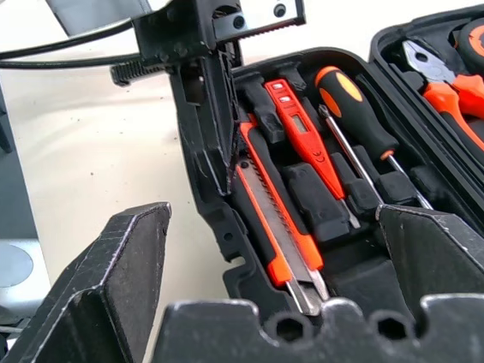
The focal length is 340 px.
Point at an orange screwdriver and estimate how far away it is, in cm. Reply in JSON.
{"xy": [302, 133], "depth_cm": 22.1}
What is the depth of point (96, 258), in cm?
6.5
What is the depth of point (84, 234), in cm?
21.3
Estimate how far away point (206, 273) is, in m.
0.198
